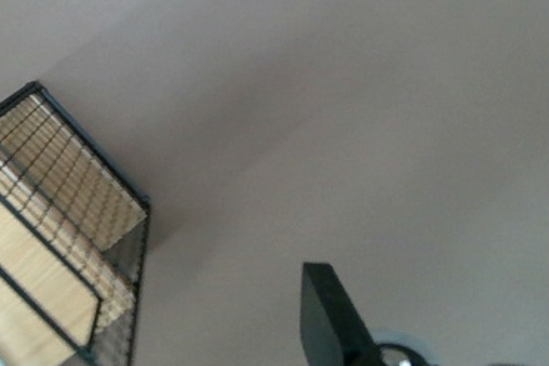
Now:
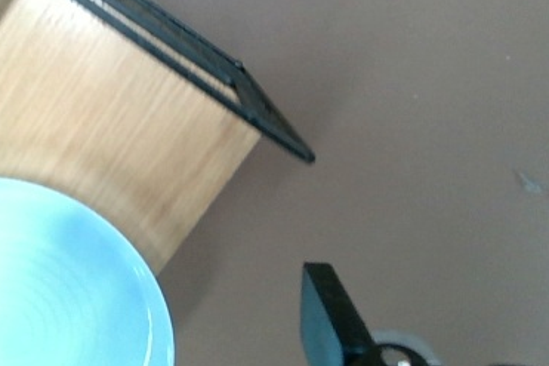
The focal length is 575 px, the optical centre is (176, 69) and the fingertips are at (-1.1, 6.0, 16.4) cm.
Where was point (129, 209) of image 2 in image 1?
[12, 342]
